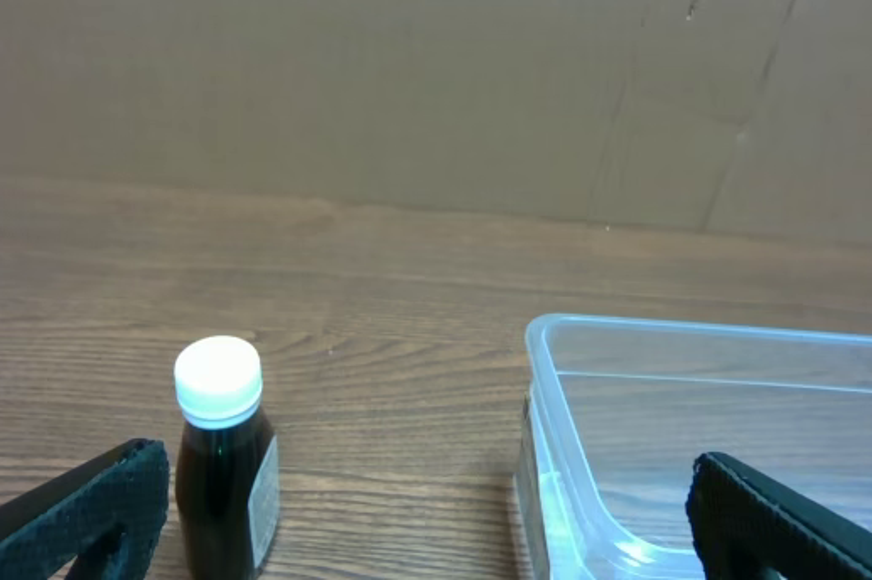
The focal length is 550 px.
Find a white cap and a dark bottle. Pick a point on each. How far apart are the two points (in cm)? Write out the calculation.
White cap: at (216, 366), depth ≈ 20.1 cm
Dark bottle: at (228, 456), depth ≈ 19.9 cm
Gap in the image plane ≈ 3.3 cm
Depth gap = 20.1 - 19.9 = 0.2 cm
Straight-line distance = sqrt(gap in the image plane^2 + depth gap^2) = sqrt(3.3^2 + 0.2^2) = 3.3 cm
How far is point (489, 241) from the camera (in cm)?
56.2
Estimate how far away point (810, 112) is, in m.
0.576
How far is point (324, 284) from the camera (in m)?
0.458
